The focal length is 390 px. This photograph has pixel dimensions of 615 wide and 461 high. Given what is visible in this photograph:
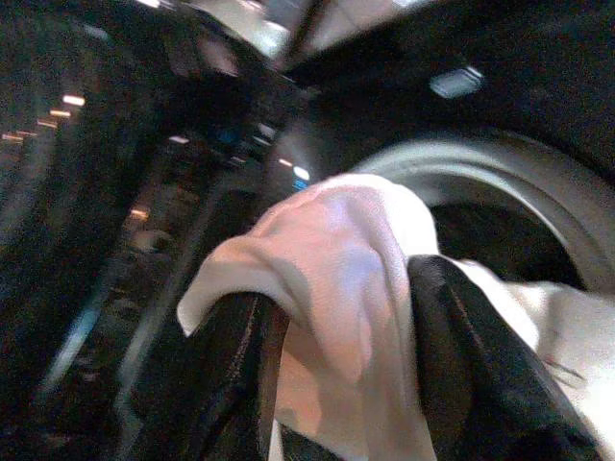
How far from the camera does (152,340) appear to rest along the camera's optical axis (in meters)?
0.349

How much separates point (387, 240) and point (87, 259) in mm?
308

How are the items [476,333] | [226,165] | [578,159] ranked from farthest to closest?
[226,165], [578,159], [476,333]

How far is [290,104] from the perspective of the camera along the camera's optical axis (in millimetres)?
426

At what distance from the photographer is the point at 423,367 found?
77mm

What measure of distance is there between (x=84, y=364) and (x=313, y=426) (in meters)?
0.303

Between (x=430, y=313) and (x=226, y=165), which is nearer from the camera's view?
(x=430, y=313)

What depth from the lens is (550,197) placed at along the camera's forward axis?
12.27 inches

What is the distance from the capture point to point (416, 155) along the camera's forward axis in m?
0.412

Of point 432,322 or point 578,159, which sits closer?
point 432,322

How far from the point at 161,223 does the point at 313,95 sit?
0.216 meters

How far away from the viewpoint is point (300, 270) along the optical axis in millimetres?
77

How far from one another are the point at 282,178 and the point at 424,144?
15.3 centimetres

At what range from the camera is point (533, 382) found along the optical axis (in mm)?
60

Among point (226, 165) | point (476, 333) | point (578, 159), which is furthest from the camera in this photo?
point (226, 165)

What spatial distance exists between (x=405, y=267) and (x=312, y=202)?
3.2 cm

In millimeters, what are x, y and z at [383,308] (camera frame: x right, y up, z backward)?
(15, -16, -80)

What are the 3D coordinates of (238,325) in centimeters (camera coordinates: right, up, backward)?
(-1.3, -1.6, -6.9)

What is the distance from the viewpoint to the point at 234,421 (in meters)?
0.062

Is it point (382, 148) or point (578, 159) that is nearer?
point (578, 159)

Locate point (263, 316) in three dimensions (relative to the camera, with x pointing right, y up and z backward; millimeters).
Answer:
(-9, -15, -72)

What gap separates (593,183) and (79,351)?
0.420 m

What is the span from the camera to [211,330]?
0.227ft
